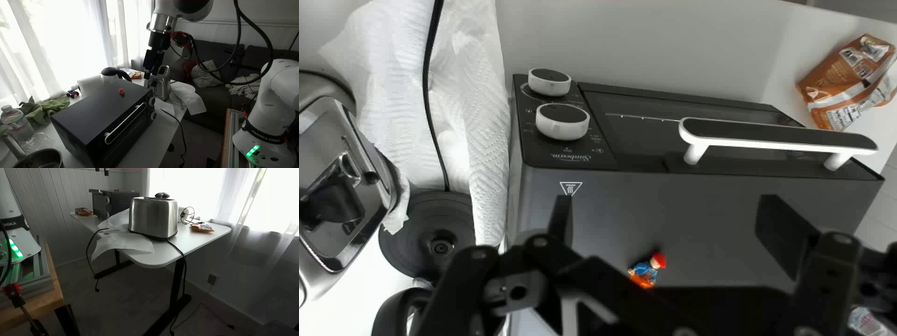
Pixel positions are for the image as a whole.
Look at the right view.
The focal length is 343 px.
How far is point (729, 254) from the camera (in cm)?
33.4
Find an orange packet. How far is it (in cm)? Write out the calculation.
Pixel: (845, 84)
Edges: (833, 51), (869, 108)
Apparent size = √((869 − 833)² + (108 − 51)²) = 67 px
Physical size ≈ 9.6 cm
Depth = focal length × physical size / apparent size = 343 × 9.6 / 67 = 49.1 cm
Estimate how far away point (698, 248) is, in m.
0.32
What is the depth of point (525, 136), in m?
0.27
